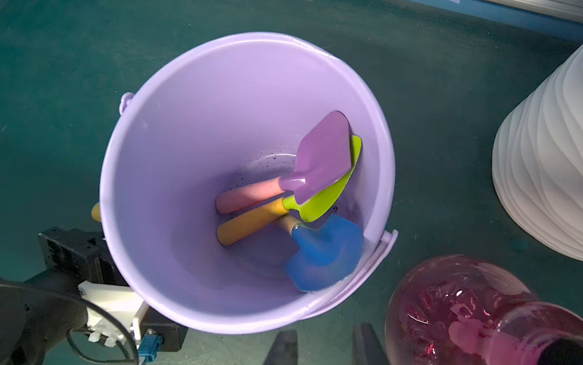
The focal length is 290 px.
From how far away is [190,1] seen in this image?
1.648ft

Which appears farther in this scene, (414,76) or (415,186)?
(414,76)

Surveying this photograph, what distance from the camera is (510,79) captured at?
0.40 m

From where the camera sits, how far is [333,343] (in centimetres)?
32.6

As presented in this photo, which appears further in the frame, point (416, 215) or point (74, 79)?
point (74, 79)

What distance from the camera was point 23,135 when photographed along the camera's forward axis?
454 millimetres

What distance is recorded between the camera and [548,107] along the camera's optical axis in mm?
248

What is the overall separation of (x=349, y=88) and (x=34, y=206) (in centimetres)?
45.0

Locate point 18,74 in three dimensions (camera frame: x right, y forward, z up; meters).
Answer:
(-0.431, 0.490, 0.159)

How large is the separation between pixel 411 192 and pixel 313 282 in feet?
0.78

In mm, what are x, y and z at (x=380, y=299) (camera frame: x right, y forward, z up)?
(107, 334, -129)

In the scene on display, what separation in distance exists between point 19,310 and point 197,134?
0.17 metres

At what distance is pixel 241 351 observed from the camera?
33.5 cm

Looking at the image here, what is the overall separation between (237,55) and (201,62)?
29 millimetres

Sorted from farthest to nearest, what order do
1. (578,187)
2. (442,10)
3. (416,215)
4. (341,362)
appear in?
(442,10) > (416,215) > (341,362) > (578,187)

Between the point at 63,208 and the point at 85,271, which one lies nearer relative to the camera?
the point at 85,271

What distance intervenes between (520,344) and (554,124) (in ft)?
0.61

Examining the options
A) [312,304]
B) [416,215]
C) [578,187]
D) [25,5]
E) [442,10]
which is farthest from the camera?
[25,5]

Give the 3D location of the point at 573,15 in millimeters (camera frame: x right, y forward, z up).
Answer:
(386, 365, 212)

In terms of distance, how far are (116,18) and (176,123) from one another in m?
0.37

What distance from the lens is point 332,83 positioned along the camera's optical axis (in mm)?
238

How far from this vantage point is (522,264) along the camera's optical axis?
1.077 ft

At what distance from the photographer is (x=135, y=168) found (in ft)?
0.80
